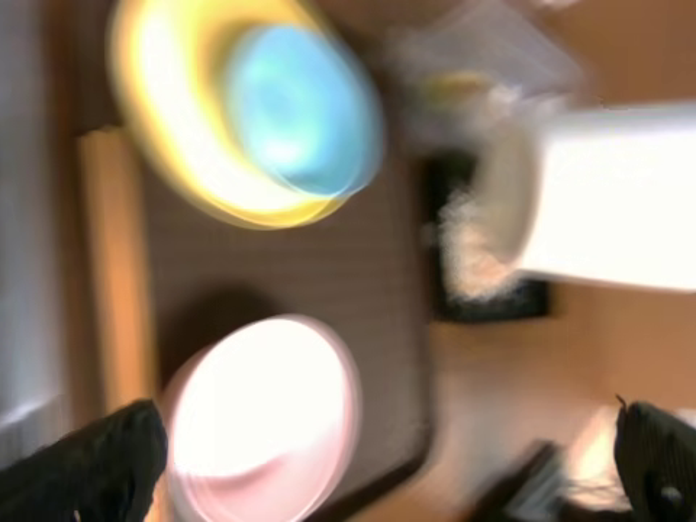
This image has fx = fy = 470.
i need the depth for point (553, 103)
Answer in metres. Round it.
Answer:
0.67 m
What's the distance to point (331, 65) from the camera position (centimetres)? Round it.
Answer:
36 cm
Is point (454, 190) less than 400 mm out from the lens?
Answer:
no
